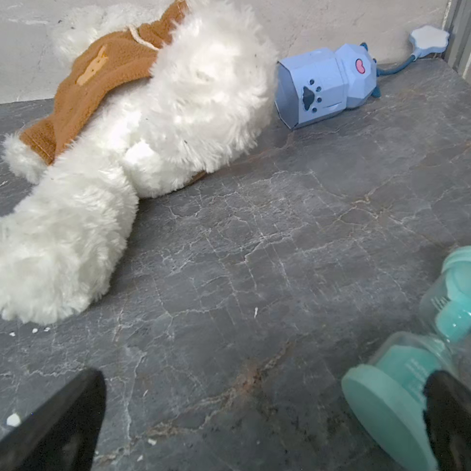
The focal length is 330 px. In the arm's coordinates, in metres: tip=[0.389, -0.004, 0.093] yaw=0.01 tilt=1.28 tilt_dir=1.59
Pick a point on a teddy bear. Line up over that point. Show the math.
Teddy bear: at (181, 113)
Where the gripper would land: (273, 454)
Gap right in the image ≈ -0.036 m
Gap up in the image ≈ 0.100 m
Image right, in the arm's axes = (cos(yaw), sin(yaw)) = (cos(0.01), sin(0.01)) = (1.000, 0.010)
Image up, in the arm's axes = (-sin(yaw), cos(yaw)) = (-0.010, 1.000)
Move = gap right · image right + gap up · image up = -0.036 · (1.000, 0.010) + 0.100 · (-0.010, 1.000) = (-0.037, 0.100) m
Goal = tip + move = (0.389, -0.004) + (-0.037, 0.100) = (0.352, 0.096) m
Length of the move = √((-0.037)² + 0.100²) = 0.107 m
Already lined up (within 0.02 m)? 0.107 ≥ 0.02, so no
